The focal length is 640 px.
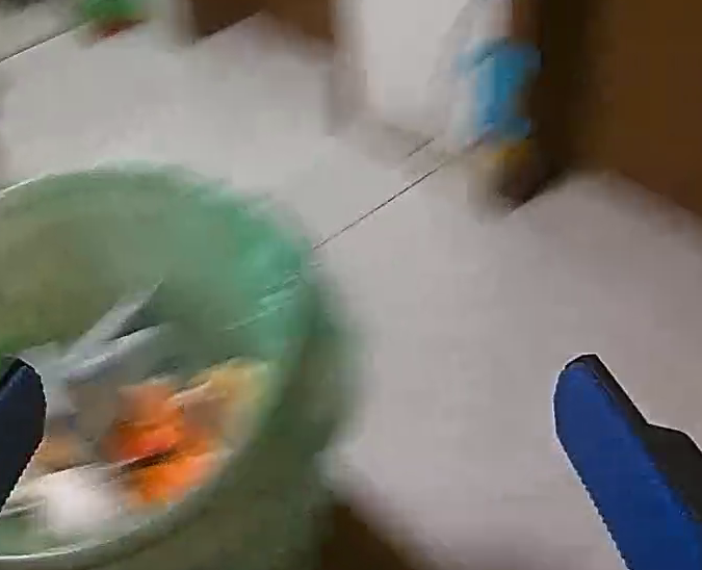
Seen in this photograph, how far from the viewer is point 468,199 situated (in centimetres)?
145.3

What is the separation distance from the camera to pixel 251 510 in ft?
0.821

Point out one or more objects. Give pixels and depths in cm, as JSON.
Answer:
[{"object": "bin", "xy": [94, 241], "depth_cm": 38.3}]

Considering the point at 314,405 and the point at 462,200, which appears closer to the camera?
the point at 314,405

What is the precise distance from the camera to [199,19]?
6.961 feet

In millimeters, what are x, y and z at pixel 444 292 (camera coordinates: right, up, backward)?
(187, -18, -1271)

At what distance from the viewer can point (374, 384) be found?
113.4cm

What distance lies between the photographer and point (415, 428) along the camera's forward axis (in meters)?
1.069

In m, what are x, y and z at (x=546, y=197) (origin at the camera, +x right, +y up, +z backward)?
(0.460, 0.195, -1.440)

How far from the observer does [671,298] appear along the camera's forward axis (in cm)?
119.9

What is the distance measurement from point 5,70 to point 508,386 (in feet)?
7.109

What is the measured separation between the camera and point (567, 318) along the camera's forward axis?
119.7 centimetres

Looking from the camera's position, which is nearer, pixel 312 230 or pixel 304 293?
pixel 304 293

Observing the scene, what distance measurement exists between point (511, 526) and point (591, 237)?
682mm

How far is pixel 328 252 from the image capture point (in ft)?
4.495

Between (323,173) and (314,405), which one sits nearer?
(314,405)

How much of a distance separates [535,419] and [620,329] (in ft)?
0.888

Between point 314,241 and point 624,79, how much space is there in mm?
774
